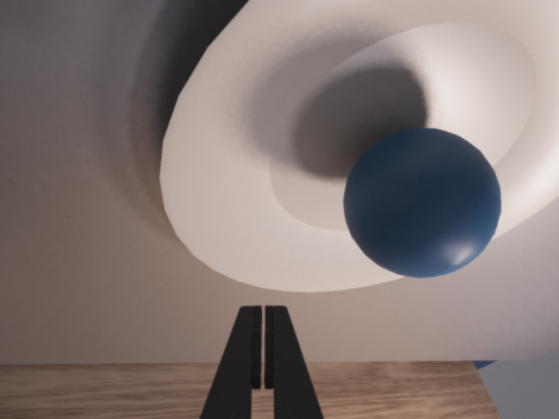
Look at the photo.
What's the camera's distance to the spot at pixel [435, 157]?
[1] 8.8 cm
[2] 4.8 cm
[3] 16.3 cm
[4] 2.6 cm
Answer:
3
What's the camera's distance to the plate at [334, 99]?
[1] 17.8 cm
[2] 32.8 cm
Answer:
1
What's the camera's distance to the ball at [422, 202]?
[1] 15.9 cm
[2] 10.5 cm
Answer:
1
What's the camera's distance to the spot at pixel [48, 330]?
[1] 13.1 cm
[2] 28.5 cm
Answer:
2
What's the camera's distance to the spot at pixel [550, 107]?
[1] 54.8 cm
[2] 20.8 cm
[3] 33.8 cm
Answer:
2
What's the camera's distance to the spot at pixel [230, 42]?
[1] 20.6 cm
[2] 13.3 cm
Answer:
2
